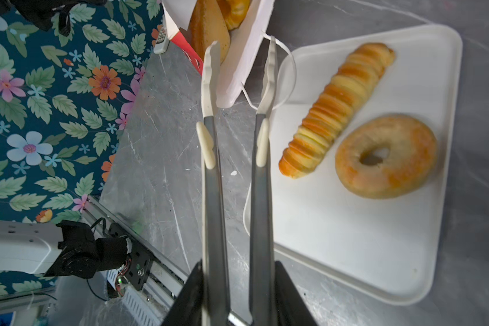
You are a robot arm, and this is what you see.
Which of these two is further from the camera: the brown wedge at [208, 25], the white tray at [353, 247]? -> brown wedge
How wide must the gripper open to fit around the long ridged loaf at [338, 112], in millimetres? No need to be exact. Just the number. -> 52
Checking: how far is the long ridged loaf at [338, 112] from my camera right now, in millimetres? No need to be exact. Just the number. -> 255
